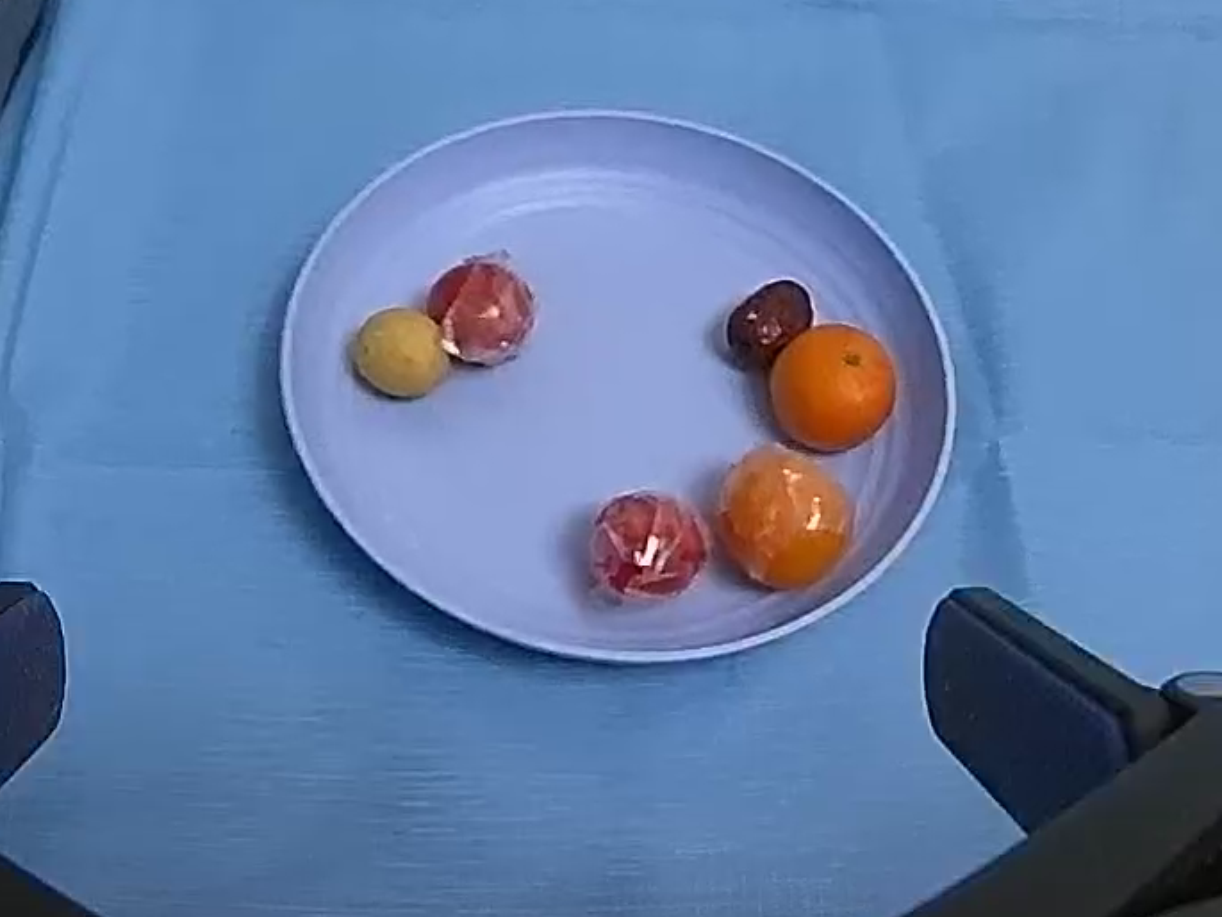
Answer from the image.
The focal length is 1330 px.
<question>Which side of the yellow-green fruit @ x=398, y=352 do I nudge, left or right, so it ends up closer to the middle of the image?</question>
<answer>left</answer>
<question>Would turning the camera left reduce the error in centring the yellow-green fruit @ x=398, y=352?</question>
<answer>yes</answer>
